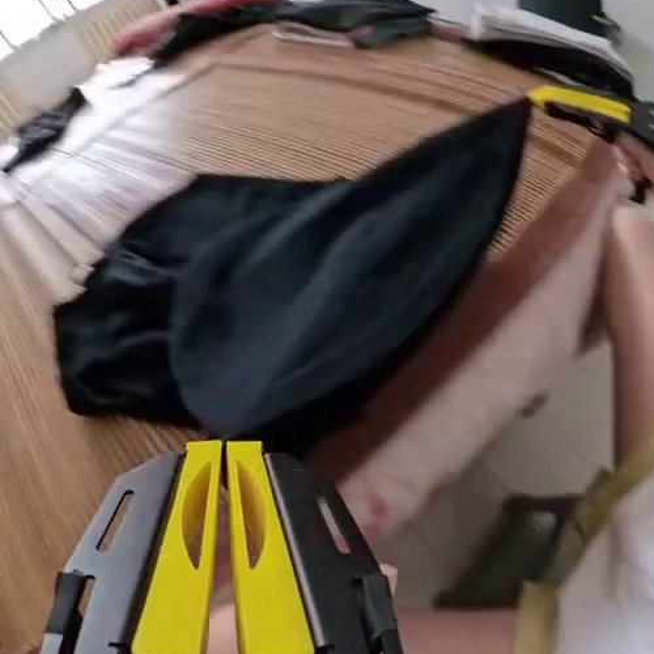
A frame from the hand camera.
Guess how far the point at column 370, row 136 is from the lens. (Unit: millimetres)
730
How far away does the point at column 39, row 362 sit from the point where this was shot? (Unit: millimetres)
485
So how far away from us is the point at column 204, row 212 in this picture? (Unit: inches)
24.9
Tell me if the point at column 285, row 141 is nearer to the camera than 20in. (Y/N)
N
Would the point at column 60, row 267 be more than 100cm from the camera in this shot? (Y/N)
N
